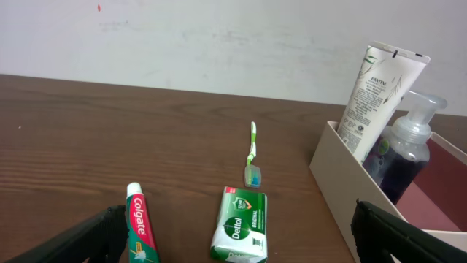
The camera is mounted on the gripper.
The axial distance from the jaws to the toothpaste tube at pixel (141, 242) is 9.2 cm.
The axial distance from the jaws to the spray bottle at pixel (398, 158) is 18.3 cm.
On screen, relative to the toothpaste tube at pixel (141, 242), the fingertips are higher.
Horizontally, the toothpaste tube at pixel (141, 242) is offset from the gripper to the left.
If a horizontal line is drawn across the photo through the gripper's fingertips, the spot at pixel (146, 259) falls below it.
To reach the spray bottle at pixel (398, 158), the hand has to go right.
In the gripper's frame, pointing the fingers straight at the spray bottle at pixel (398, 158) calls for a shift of 20.6 cm to the right and 8.9 cm down.
